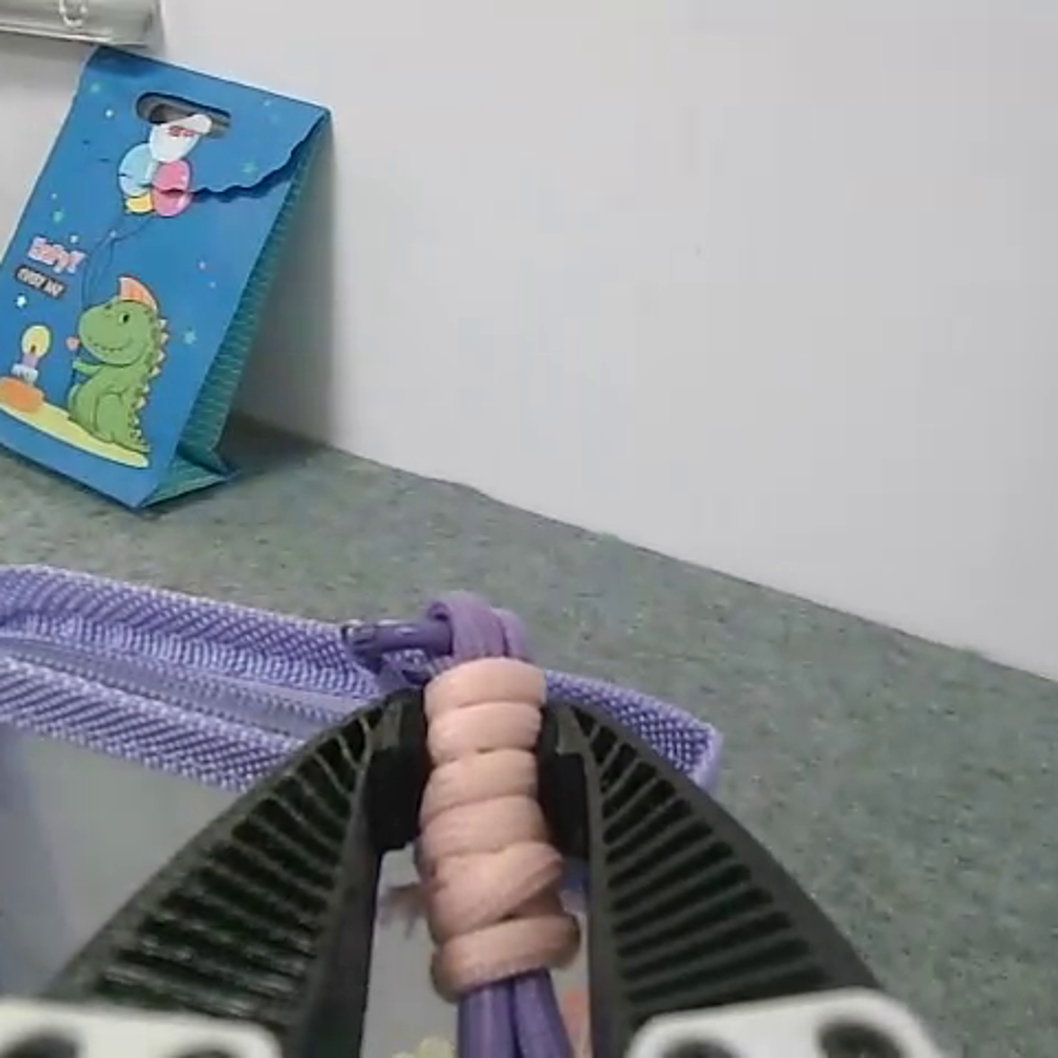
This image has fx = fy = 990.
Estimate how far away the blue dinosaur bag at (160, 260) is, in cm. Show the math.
True span ~ 26.3 cm
Opposite edges: (66, 475), (239, 84)
Span in the image = sqrt((239 - 66)**2 + (475 - 84)**2) = 428 px
Depth = focal length * true span / span in the image = 990 * 26.3 / 428 = 60.8 cm
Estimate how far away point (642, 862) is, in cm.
9.5
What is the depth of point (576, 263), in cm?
56.5
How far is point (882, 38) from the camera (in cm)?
45.1
